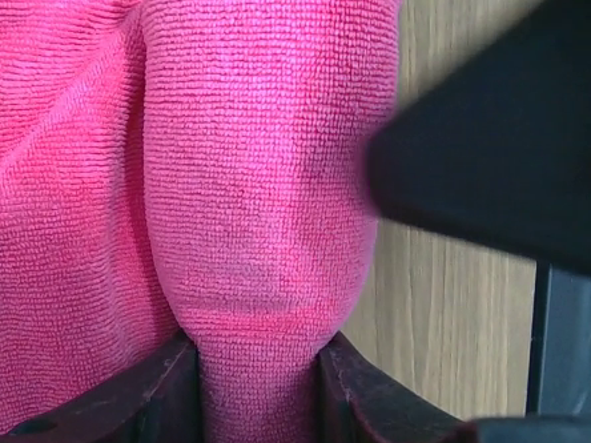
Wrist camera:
<question>If we only count the gripper's forward direction, how far is the pink towel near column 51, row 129 from the fingertips, in metres?</question>
<answer>0.014 m forward.</answer>
<question>left or right to line up w/ the pink towel?</question>
<answer>Hmm, left.</answer>
